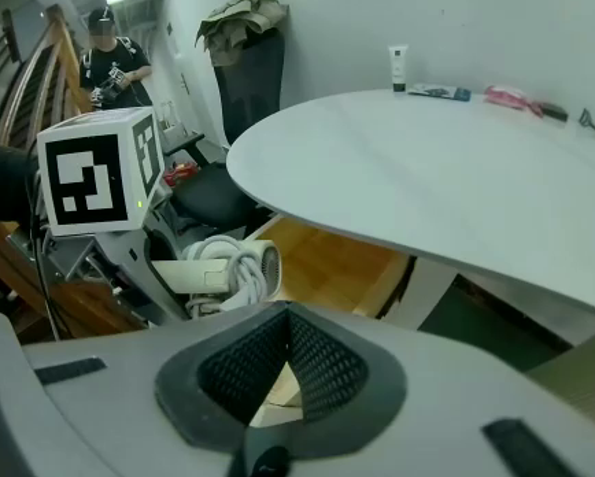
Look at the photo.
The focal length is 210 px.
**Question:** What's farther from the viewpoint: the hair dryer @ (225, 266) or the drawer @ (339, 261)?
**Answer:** the drawer

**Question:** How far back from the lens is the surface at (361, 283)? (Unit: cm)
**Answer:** approx. 36.2cm

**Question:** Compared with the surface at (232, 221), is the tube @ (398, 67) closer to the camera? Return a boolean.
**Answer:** true

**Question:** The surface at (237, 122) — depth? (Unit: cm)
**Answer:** approx. 93.6cm

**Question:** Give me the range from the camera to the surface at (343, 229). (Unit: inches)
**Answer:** approx. 5.9in

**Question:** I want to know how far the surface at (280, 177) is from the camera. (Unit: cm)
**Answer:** approx. 21.8cm

